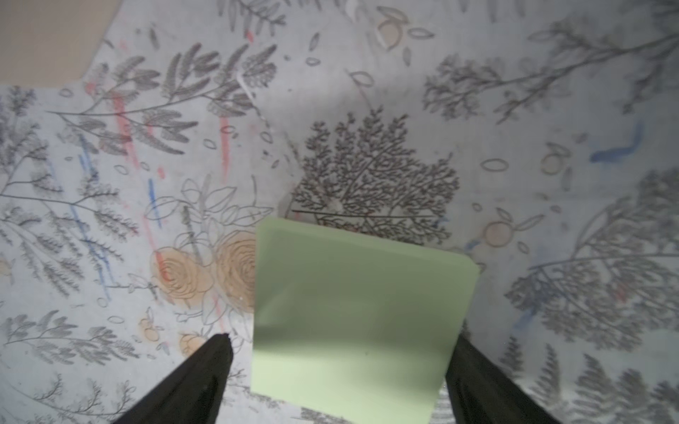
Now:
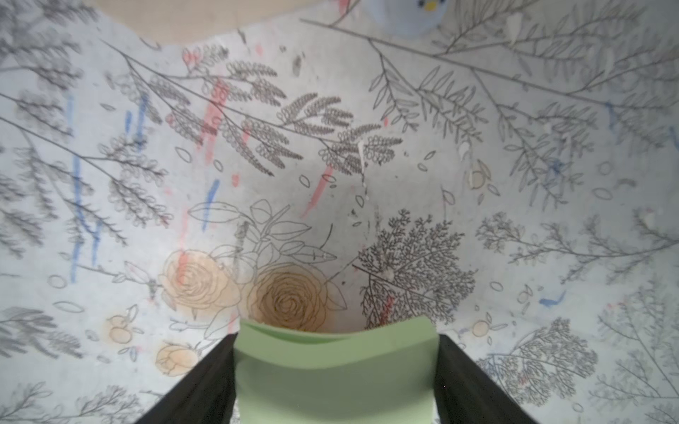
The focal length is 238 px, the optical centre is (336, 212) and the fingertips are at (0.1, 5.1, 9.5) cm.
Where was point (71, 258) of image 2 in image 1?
[101, 282]
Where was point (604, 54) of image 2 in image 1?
out of view
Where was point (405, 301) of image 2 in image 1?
[371, 231]
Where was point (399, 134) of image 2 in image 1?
[270, 40]
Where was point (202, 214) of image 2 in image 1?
[154, 214]
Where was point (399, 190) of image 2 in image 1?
[300, 103]
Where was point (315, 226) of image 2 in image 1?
[239, 184]
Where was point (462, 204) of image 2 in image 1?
[384, 78]
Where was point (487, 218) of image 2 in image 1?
[431, 77]
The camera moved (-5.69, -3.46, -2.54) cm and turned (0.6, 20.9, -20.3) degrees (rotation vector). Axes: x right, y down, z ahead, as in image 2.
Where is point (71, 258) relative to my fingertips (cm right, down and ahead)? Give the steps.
Same point in image 1: (101, 282)
Lens distortion: small
With the camera's turn undone = (101, 282) rotated by (-0.6, -20.9, 20.3) degrees = (-212, 164)
Parallax in x = -212 - 71 = -283 px
Pixels from centre = -212 - 336 = -548 px
Depth = (focal length * move right - pixels from centre * move ahead) / parallax = (238 * (-5.69) - (-548) * (-2.54)) / (-283) = (-1354.22 - 1391.92) / (-283) = -2746.14 / (-283) = 9.7 cm
Right of the camera = (x - centre x) * depth / focal length = (71 - 336) * 9.7 / 238 = -10.8 cm
Down from the camera = (y - centre y) * depth / focal length = (258 - 212) * 9.7 / 238 = 1.9 cm
From the fingertips = (right, down, depth) - fingertips = (-10.8, 1.9, 9.7) - (0.1, 5.1, 9.5) = (-10.9, -3.2, 0.2) cm
Would the fingertips close on that exact spot? no
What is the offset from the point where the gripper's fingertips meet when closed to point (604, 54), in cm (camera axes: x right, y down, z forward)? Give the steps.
Same point in image 1: out of view, so can't triangulate
Estimated depth ~ 10.0 cm
Right of the camera ~ 11.3 cm
Down from the camera ~ -6.2 cm
From the fingertips = (right, down, depth) - fingertips = (11.3, -6.2, 10.0) - (0.1, 5.1, 9.5) = (11.2, -11.3, 0.5) cm
Would the fingertips close on that exact spot? no
